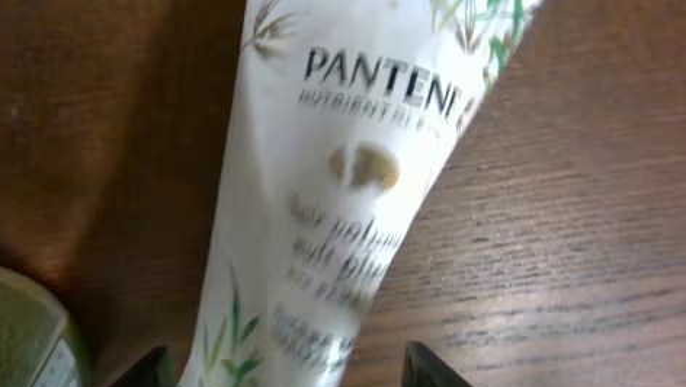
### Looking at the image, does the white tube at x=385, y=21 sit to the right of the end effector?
Yep

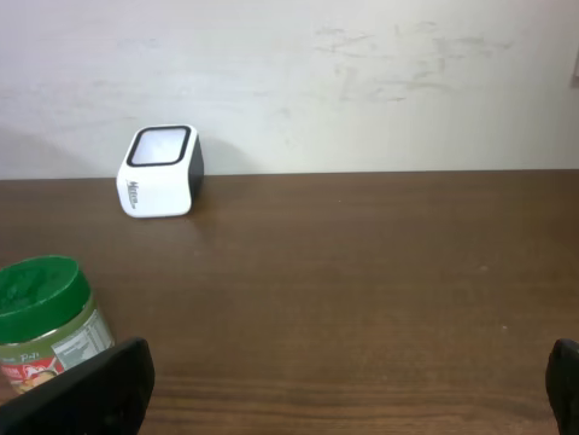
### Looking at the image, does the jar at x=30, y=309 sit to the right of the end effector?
Nope

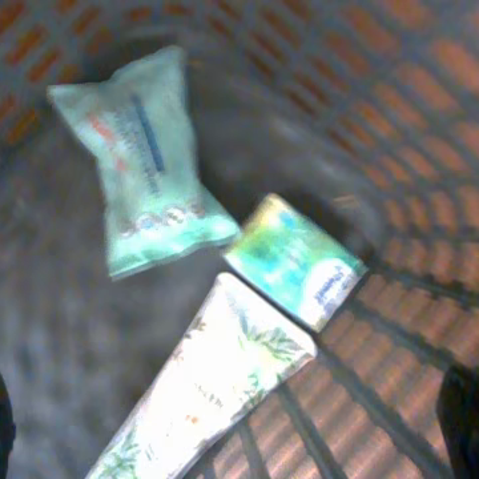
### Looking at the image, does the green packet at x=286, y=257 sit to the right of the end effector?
Yep

